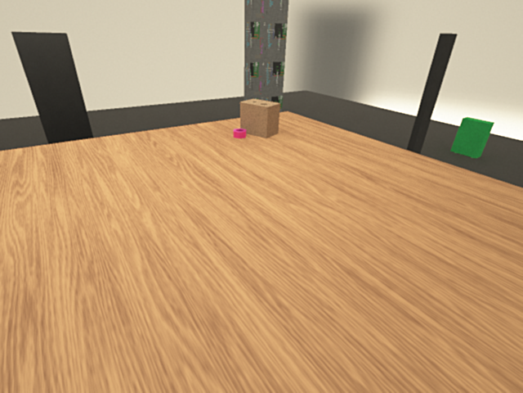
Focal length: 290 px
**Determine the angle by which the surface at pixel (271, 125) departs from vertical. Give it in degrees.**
About 0 deg.

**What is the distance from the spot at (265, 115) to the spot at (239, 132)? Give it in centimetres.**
About 7.7 cm.

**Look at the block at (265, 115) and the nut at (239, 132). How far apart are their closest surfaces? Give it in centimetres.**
About 1.5 cm.

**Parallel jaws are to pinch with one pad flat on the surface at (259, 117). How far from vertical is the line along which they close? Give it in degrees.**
About 90 deg.

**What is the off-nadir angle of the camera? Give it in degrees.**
About 61 deg.

